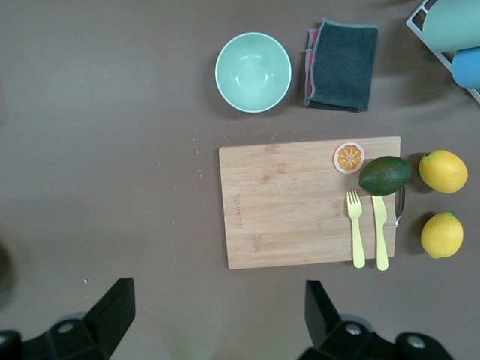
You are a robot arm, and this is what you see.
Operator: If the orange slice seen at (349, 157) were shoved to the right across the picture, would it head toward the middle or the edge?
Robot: the edge
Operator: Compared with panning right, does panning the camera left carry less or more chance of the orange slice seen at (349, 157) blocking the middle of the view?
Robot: less
